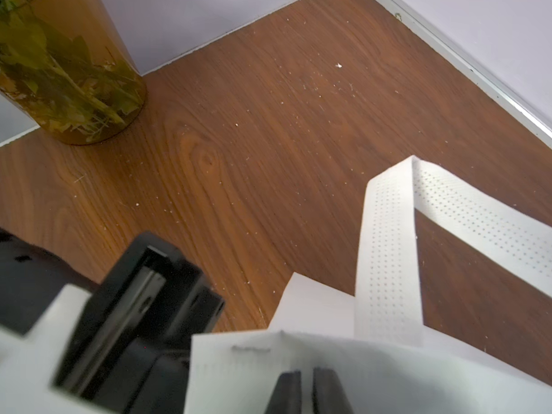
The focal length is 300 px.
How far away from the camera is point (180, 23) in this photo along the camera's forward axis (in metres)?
0.517

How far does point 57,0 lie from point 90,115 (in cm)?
12.4

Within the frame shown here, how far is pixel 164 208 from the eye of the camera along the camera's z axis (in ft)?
1.260

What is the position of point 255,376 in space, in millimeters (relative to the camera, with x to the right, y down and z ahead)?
(-6, 47, 90)

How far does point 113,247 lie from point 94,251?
22 mm

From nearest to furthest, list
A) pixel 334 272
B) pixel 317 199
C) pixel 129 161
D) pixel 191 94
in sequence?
pixel 334 272, pixel 317 199, pixel 129 161, pixel 191 94

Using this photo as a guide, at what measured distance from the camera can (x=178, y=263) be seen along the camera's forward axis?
0.114 metres

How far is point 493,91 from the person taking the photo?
41.3cm

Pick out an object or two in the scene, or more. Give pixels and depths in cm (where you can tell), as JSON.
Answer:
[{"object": "amber vase", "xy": [59, 60], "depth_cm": 35.7}, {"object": "dotted strap handle", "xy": [386, 282]}]

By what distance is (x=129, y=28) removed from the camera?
1.593 ft

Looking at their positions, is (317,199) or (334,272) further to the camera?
(317,199)

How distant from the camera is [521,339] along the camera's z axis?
0.288m

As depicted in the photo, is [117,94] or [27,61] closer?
[27,61]

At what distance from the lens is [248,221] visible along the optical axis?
367 millimetres

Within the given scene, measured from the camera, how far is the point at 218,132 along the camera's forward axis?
43.2 centimetres

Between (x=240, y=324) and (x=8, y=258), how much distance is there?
233 millimetres

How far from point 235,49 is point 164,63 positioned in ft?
0.443

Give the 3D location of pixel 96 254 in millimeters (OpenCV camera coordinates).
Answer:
(-208, 52, 364)
